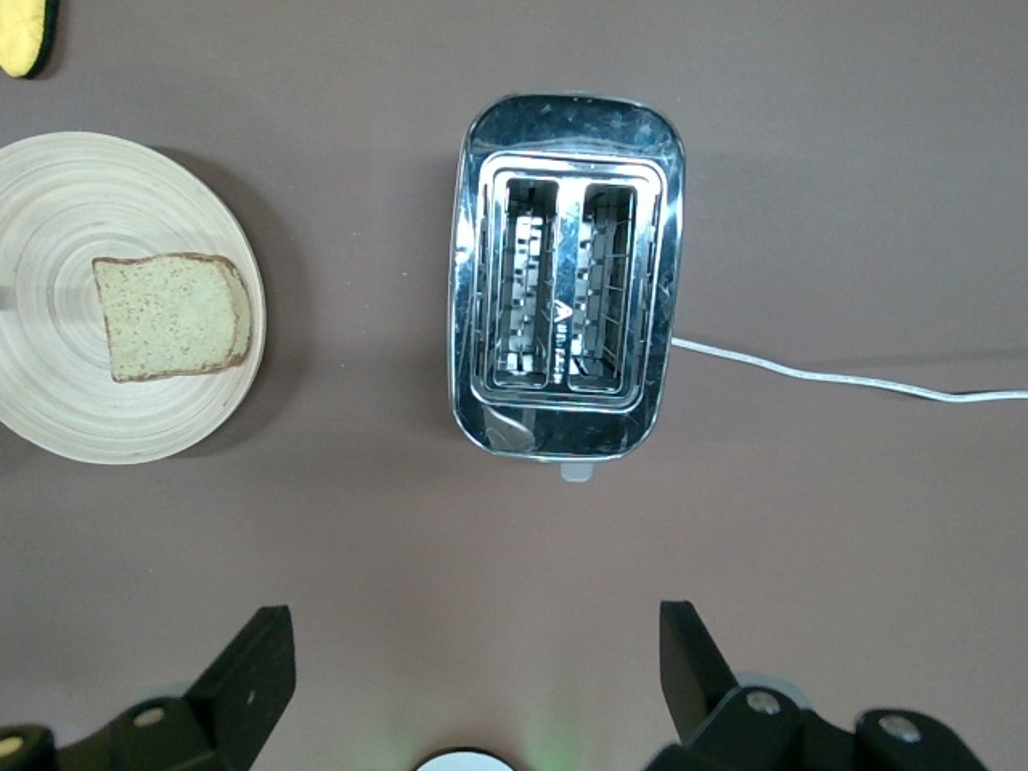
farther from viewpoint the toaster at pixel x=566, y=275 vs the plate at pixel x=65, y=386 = plate
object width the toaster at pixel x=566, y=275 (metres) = 0.153
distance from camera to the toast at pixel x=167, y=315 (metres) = 0.567
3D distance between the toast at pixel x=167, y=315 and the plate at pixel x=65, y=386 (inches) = 5.5
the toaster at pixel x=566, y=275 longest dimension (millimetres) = 244
